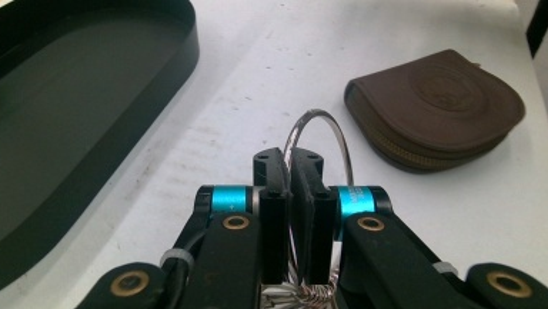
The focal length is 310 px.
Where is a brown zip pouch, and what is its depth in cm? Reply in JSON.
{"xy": [435, 110], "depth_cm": 19.9}
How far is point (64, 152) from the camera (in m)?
0.203
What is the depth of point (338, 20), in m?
0.310
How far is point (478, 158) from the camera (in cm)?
20.9
